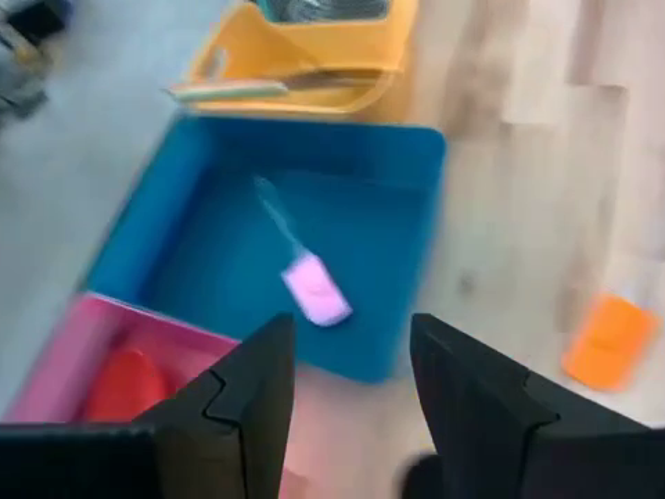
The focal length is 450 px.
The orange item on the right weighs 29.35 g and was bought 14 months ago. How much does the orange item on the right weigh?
The orange item on the right weighs 29.35 g.
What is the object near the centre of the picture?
A pink spatula
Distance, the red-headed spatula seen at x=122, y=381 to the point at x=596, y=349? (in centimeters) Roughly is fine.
35 cm.
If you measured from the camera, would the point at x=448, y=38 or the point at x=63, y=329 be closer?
The point at x=63, y=329.
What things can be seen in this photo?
Blue, pink and yellow bins, spatulas, gripper fingers
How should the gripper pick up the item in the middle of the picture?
Close the fingers gently around its thin handle and lift it straight up before moving sideways.
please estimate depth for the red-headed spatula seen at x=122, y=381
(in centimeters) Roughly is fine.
36 cm.
